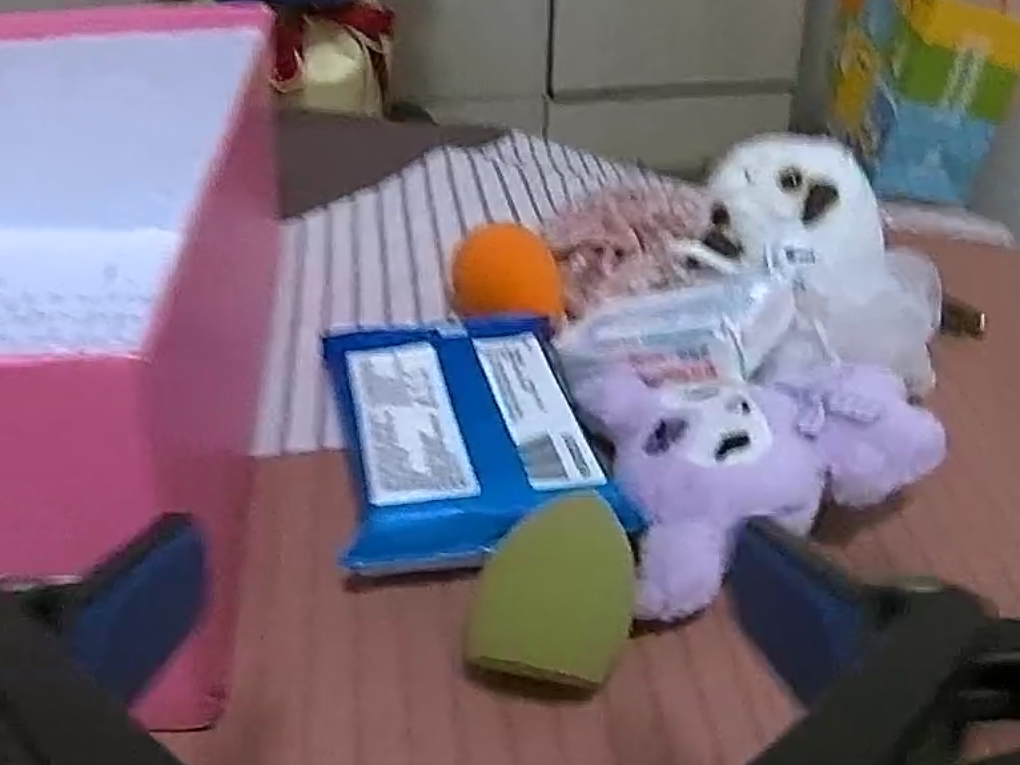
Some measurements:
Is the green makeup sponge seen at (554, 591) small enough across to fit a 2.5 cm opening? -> nope
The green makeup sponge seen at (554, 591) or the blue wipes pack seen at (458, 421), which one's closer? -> the green makeup sponge
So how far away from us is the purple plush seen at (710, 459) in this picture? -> ~27 cm
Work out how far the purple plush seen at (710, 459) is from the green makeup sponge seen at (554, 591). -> ~7 cm
